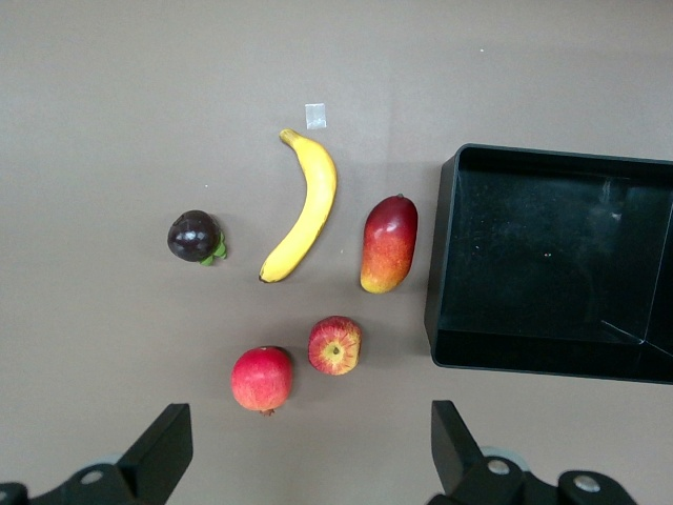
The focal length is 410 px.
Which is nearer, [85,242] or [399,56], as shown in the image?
[399,56]

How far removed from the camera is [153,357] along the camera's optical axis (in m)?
0.555

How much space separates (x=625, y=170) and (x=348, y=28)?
0.360 metres

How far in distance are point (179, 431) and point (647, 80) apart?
2.031 feet

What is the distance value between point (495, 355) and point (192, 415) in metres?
0.414

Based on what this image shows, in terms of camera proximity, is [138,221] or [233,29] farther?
[138,221]

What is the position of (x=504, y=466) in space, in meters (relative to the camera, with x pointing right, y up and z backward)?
(0.042, -0.054, -0.103)

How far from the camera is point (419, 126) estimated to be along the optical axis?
503 mm

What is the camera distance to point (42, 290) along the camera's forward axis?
54.0 cm

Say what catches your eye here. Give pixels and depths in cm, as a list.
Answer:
- round red fruit (261, 379): 48.9 cm

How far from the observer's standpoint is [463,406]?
0.562 m

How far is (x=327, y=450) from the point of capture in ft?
1.888

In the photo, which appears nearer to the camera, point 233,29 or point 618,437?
point 233,29

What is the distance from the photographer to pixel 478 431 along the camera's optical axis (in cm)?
56.8

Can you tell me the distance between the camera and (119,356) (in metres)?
0.555

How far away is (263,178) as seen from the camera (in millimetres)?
515

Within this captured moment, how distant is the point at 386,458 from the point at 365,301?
0.232 meters

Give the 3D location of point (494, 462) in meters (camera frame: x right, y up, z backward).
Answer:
(0.040, -0.053, -0.104)
